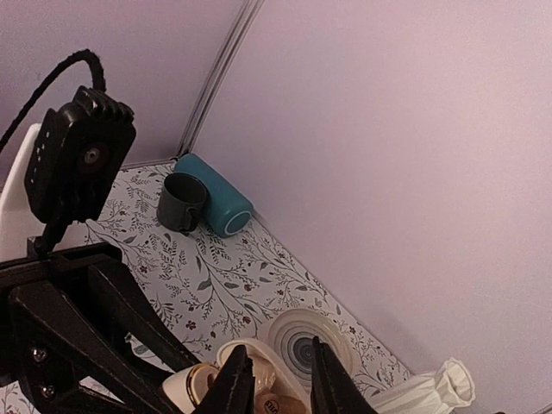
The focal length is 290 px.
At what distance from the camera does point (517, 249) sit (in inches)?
16.25

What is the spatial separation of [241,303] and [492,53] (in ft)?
2.14

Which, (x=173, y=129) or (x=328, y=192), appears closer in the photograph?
(x=328, y=192)

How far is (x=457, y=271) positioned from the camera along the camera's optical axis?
0.49 meters

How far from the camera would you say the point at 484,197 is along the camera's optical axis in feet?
1.44

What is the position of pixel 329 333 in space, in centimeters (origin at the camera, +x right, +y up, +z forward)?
(10.4, -25.5, 54.5)

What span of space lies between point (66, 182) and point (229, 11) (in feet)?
2.24

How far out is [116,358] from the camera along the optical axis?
0.270 feet

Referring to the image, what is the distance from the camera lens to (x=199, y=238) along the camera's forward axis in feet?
1.95

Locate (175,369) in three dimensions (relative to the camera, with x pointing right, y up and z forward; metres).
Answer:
(-0.042, -0.068, 0.105)

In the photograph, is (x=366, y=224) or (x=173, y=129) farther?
(x=173, y=129)

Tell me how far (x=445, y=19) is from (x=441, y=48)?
62 millimetres

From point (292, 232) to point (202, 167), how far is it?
0.26 meters

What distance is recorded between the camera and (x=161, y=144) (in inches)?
30.13

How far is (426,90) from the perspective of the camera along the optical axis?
18.27 inches

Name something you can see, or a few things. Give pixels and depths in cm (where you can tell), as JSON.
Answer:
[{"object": "teal cup", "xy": [216, 194], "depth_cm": 59.4}, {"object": "open case", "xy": [200, 385]}, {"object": "small pale earbud", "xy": [274, 398], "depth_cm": 9.1}]

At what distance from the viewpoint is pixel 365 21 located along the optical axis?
1.618 feet

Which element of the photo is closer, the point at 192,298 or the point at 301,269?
the point at 192,298
